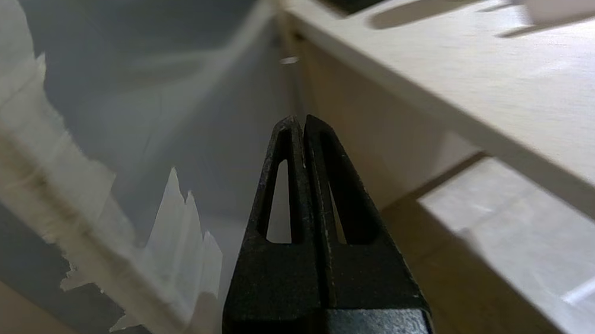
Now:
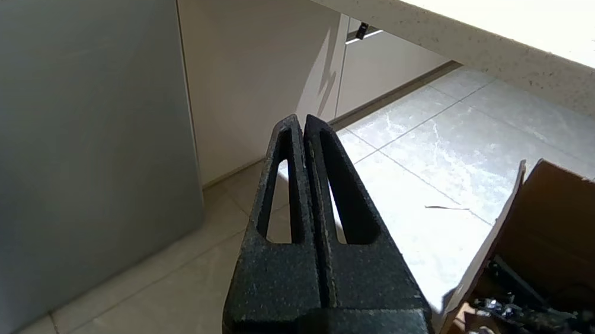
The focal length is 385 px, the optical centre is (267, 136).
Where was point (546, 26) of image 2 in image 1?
out of view
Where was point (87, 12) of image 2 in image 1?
[220, 126]
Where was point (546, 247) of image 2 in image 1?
out of view
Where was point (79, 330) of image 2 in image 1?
out of view
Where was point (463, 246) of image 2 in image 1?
out of view
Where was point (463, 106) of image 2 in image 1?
out of view
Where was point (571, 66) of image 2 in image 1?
out of view
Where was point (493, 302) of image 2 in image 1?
out of view
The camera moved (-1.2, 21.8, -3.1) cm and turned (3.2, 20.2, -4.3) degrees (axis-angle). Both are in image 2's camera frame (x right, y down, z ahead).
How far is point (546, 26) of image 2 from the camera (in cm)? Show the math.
Same point in image 1: out of view, so can't triangulate
Depth by eye ~ 35.4 cm
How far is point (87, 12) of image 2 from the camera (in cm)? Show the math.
Same point in image 1: (220, 126)
Lens distortion: small
With the camera's turn undone = (220, 126) rotated by (-3.2, -20.2, 4.3) degrees = (70, 138)
Parallax in y = 138 - 12 = 126 px
Pixels from centre = 138 - 136 = 2 px
Depth = (focal length * move down - pixels from centre * move ahead) / parallax = (385 * 21.8 - 2 * (-3.1)) / 126 = (8393 - (-6.2)) / 126 = 8399.2 / 126 = 66.7 cm
